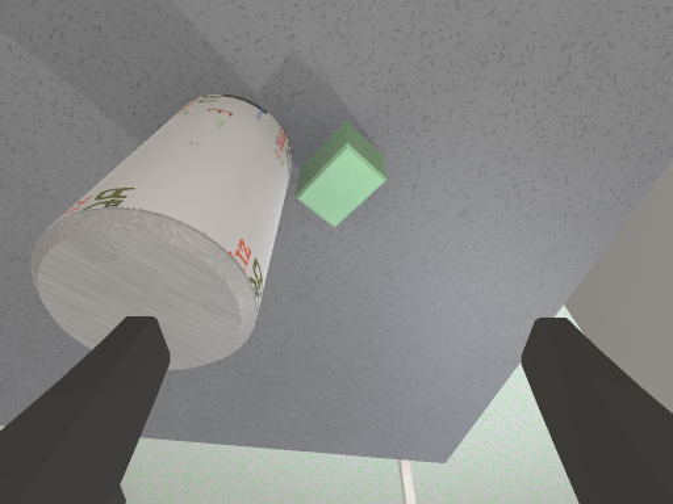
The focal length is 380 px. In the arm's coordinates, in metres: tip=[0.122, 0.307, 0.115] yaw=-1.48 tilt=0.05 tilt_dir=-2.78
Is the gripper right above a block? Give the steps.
Block: at (341, 175)
Going straight down, the gripper lands at: (341, 165)
Offset right in the picture ~ 0.001 m
Offset up in the picture ~ -0.004 m
Picture right, in the arm's axes = (cos(yaw), sin(yaw)) = (cos(-1.48), sin(-1.48)) = (0.091, -0.996)
Picture up, in the arm's axes = (-sin(yaw), cos(yaw)) = (0.996, 0.091)
Move = offset right * picture right + offset up * picture up = 0.001 * (0.091, -0.996) + (-0.004) * (0.996, 0.091) = (-0.004, -0.001) m
New position = tip + move = (0.122, 0.307) + (-0.004, -0.001) = (0.118, 0.306) m
Distance to move = sqrt((-0.004)**2 + (-0.001)**2) = 0.004 m
Lined up (within 0.02 m)? 0.004 < 0.02, so yes
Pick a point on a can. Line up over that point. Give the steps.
Can: at (174, 234)
Going straight down, the gripper lands at: (341, 165)
Offset right in the picture ~ -0.043 m
Offset up in the picture ~ 0.019 m, after correcting for the viewing angle (in raw pixels, the point is below the landing spot)
Picture right, in the arm's axes = (cos(yaw), sin(yaw)) = (cos(-1.48), sin(-1.48)) = (0.091, -0.996)
Picture up, in the arm's axes = (-sin(yaw), cos(yaw)) = (0.996, 0.091)
Move = offset right * picture right + offset up * picture up = -0.043 * (0.091, -0.996) + 0.019 * (0.996, 0.091) = (0.015, 0.045) m
New position = tip + move = (0.122, 0.307) + (0.015, 0.045) = (0.137, 0.352) m
Distance to move = sqrt(0.015**2 + 0.045**2) = 0.047 m
Lined up to begin with (within 0.02 m)? 0.047 >= 0.02, so no
